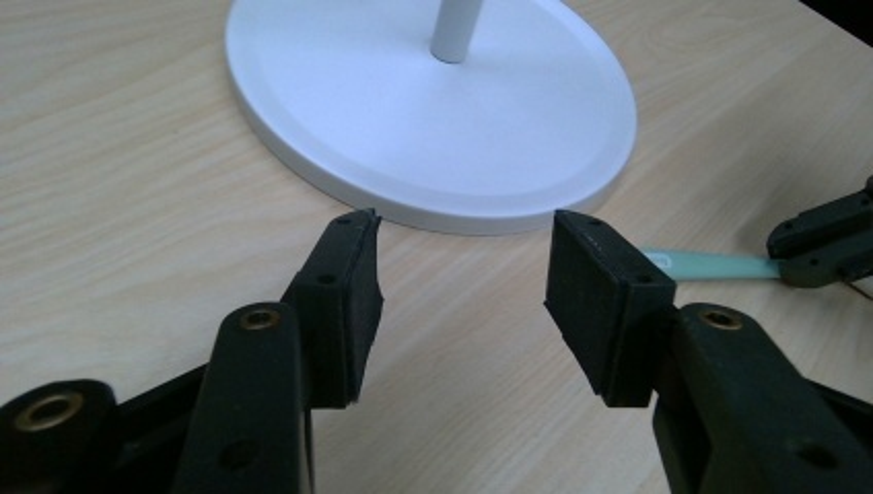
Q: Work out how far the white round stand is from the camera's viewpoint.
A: Maybe 0.22 metres.
